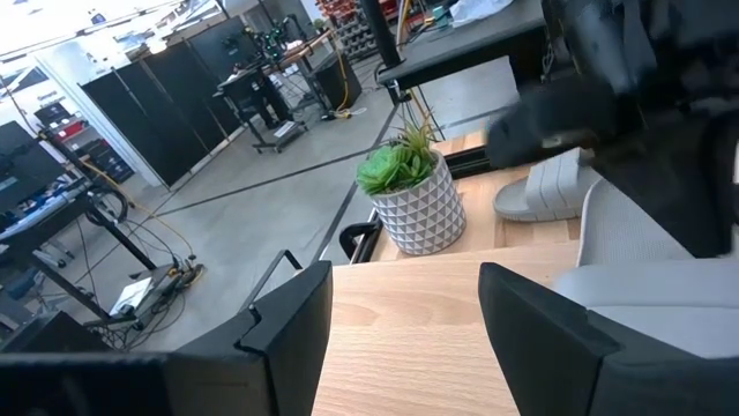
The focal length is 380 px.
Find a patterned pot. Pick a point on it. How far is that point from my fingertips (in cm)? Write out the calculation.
Where the fingertips would meet: at (407, 277), depth ≈ 11.0 cm
Patterned pot: at (422, 212), depth ≈ 54.8 cm
Forward = object depth - fingertip depth = 54.8 - 11.0 = 43.8 cm
Right of the fingertips ≈ 6.2 cm
Down from the fingertips ≈ -1.8 cm
Straight-line distance = √(forward² + right² + down²) = √(43.8² + 6.2² + (-1.8)²) = 44.3 cm
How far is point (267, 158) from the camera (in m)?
4.34
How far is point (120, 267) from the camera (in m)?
3.45
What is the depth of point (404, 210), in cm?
54.9
